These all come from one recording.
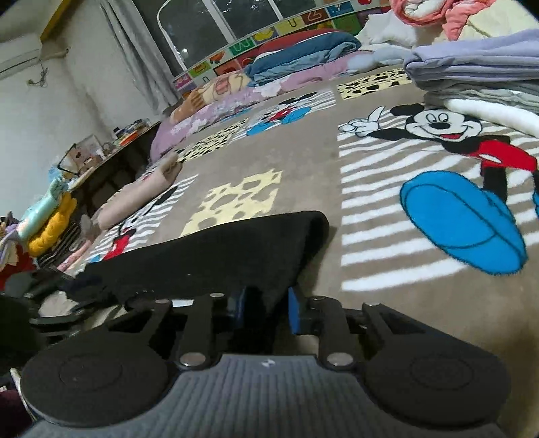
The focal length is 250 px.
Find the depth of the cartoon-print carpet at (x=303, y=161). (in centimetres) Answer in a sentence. In this image, the depth of the cartoon-print carpet at (x=303, y=161) is roughly 32.8 cm.
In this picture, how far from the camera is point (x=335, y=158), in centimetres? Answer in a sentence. The z-distance from the camera to point (x=335, y=158) is 29.4 cm.
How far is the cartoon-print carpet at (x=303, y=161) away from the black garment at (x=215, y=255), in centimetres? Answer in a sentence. The distance of the cartoon-print carpet at (x=303, y=161) from the black garment at (x=215, y=255) is about 19.2 cm.
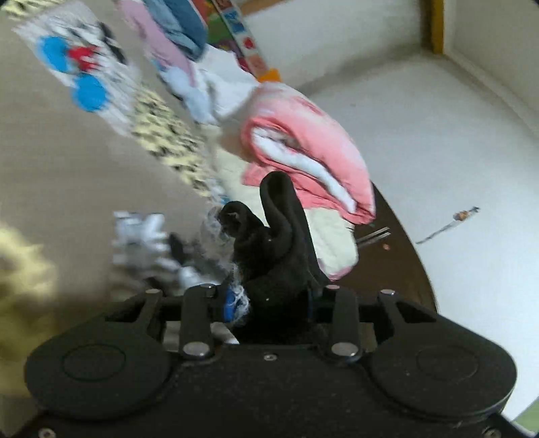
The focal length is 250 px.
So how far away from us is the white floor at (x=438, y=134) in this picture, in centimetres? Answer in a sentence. The scene depth at the white floor at (x=438, y=134) is 116.7 cm.
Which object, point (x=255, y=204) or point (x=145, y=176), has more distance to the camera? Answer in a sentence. Of point (x=255, y=204) and point (x=145, y=176), the one with the larger depth is point (x=255, y=204).
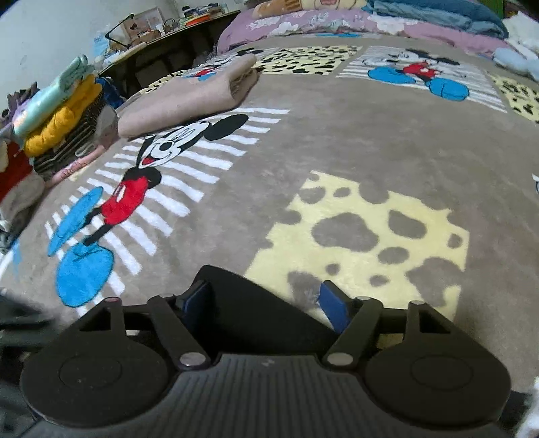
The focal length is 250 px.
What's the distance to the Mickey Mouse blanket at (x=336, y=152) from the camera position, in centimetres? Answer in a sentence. The camera is separated from the Mickey Mouse blanket at (x=336, y=152) by 22.1 cm.
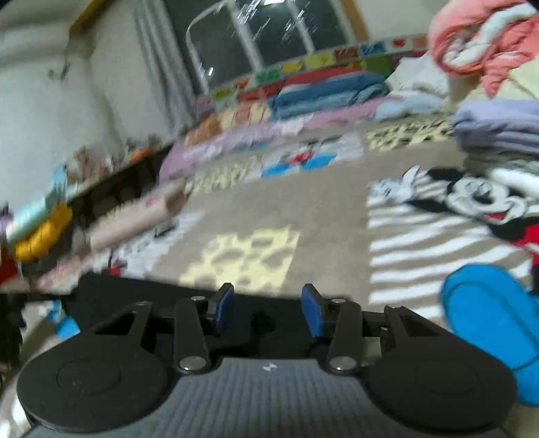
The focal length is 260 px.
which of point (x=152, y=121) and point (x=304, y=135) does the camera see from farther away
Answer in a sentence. Between point (x=152, y=121) and point (x=304, y=135), the more distant from the lens is point (x=152, y=121).
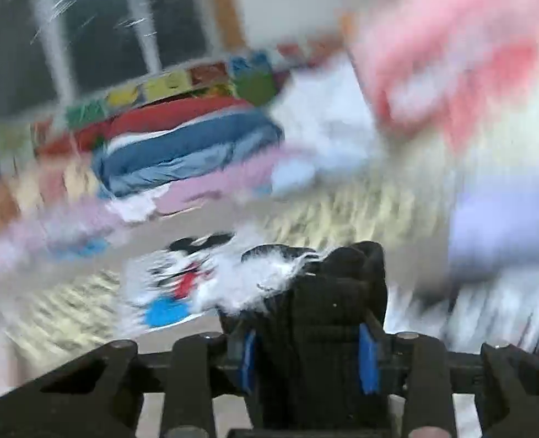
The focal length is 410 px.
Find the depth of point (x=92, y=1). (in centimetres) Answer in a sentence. The distance from the camera to point (x=92, y=1) is 135.6 cm.
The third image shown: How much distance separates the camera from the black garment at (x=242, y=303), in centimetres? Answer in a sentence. The distance between the lens and the black garment at (x=242, y=303) is 12.4 cm.
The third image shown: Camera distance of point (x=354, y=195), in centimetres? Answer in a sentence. In camera coordinates, point (x=354, y=195) has a depth of 18.4 cm.
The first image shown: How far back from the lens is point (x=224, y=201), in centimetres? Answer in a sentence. Relative to the camera, point (x=224, y=201) sits at a depth of 34.8 cm.
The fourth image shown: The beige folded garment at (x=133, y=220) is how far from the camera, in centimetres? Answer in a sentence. Looking through the camera, the beige folded garment at (x=133, y=220) is about 51.7 cm away.
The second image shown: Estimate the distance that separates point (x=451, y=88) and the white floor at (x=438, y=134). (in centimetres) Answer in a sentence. Measured in 3D, the distance from point (x=451, y=88) to the white floor at (x=438, y=134) is 50.0 cm.
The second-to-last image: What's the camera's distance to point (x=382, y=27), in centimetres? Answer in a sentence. Relative to the camera, point (x=382, y=27) sits at a depth of 110.3 cm.
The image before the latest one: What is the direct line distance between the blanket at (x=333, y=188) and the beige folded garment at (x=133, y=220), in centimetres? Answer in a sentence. From the blanket at (x=333, y=188) to the beige folded garment at (x=133, y=220) it is 42.8 cm.
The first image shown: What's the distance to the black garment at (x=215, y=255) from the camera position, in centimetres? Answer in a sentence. From the lens, the black garment at (x=215, y=255) is about 20.0 cm away.
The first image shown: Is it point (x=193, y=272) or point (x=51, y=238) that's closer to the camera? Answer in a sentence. Comparing point (x=193, y=272) with point (x=51, y=238), the nearer to the camera is point (x=193, y=272).
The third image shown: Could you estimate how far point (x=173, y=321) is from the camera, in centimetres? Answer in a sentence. In camera coordinates, point (x=173, y=321) has a depth of 7.3 cm.
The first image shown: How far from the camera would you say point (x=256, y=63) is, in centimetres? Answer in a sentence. The picture puts point (x=256, y=63) at a depth of 105.2 cm.
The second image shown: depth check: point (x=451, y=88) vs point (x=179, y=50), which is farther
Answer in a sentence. Ranking point (x=451, y=88) and point (x=179, y=50) by depth, the farther comes out as point (x=451, y=88).
